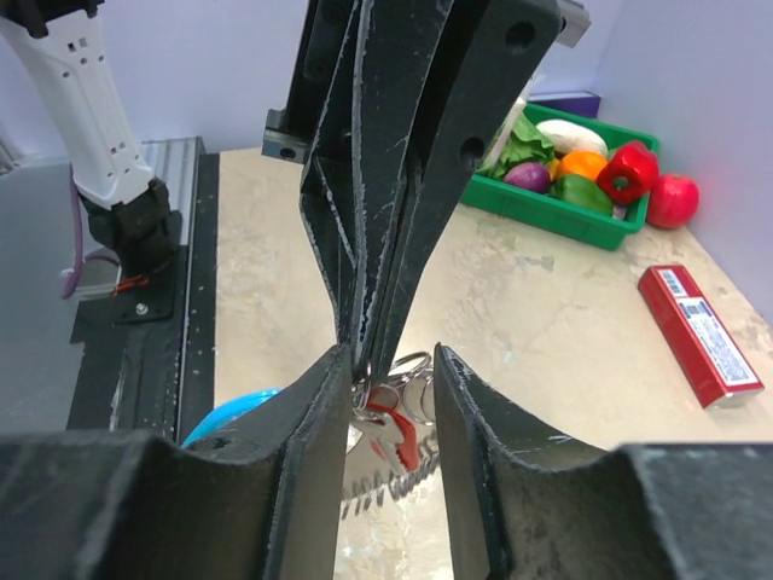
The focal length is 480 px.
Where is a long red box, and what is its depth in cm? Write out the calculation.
Pixel: (722, 380)
Opposite edges: (650, 268), (738, 404)
Span in the image = √((738 − 650)² + (404 − 268)²) = 162 px
Physical span ≈ 18.9 cm
Distance from the camera = focal length × physical span / span in the image = 480 × 18.9 / 162 = 56.0 cm
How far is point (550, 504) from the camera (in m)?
0.046
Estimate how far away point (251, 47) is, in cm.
73.3
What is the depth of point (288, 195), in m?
0.750
